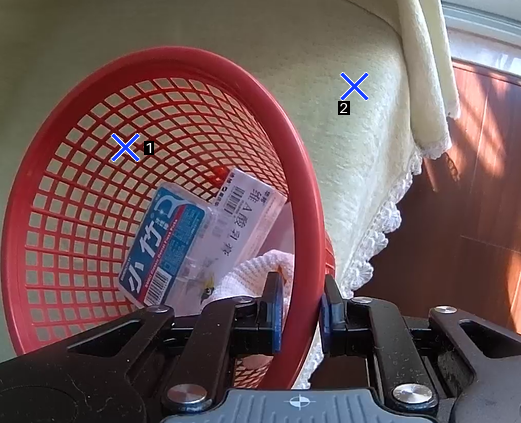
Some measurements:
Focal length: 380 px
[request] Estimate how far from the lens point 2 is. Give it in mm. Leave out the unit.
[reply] 379
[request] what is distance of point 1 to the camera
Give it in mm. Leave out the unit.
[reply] 224
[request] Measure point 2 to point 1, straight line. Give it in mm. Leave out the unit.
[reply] 255
